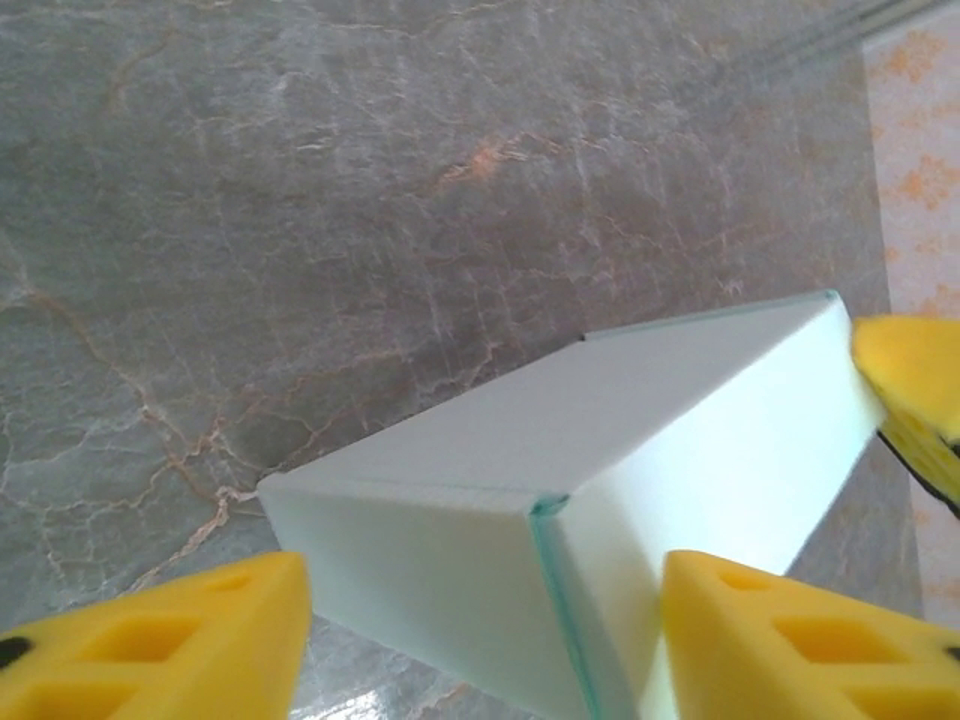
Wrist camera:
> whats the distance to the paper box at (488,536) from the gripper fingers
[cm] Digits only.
0.8
